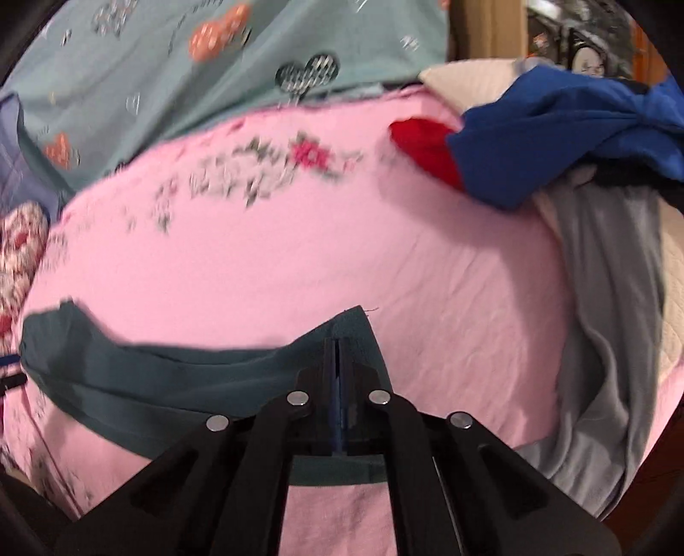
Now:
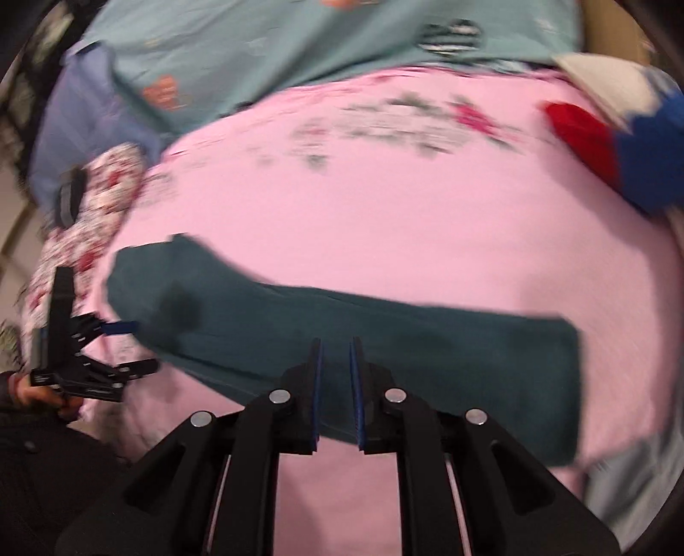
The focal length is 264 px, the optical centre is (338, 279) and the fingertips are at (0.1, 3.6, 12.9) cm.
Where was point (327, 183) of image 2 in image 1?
[175, 240]
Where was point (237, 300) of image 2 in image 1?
[107, 361]
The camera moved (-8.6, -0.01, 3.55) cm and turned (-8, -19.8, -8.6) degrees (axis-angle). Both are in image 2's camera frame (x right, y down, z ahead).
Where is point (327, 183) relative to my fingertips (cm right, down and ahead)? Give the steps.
Match in image 1: (175, 240)
Lens distortion: too large to triangulate
Depth by eye: about 31.1 cm
Right of the camera: about -1.4 cm
Down from the camera: about -11.9 cm
Offset = (right, down, depth) - fingertips = (-1.4, -11.9, 31.1) - (0.1, 3.6, 12.9) = (-1.5, -15.5, 18.2) cm
Between the fingers? no
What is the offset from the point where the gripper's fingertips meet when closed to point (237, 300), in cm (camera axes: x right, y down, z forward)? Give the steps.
Match in image 1: (107, 361)
Lens distortion: too large to triangulate
Depth by eye: about 25.2 cm
Right of the camera: about -10.2 cm
Down from the camera: about 2.1 cm
Offset = (right, down, depth) - fingertips = (-10.2, 2.1, 25.2) - (0.1, 3.6, 12.9) = (-10.3, -1.5, 12.3) cm
Between the fingers? no
